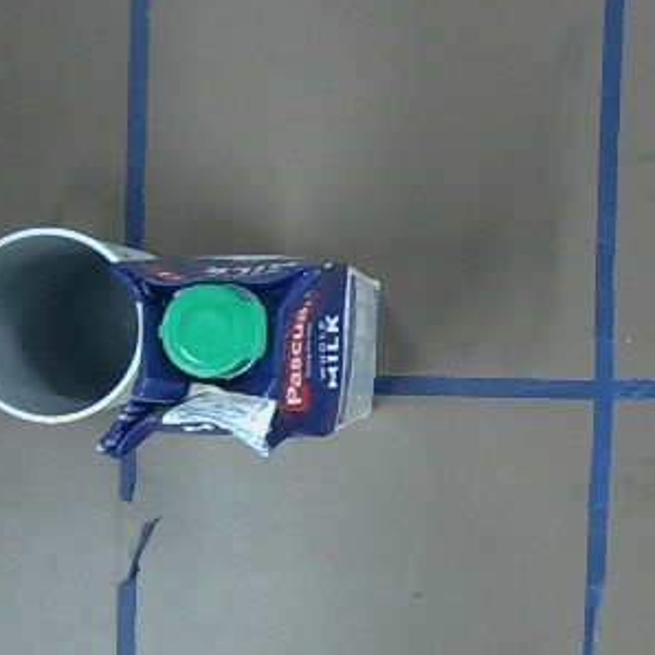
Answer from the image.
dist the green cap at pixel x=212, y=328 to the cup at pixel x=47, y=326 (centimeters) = 22.1
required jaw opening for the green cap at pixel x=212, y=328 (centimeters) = 3.5
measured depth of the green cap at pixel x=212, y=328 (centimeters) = 33.2
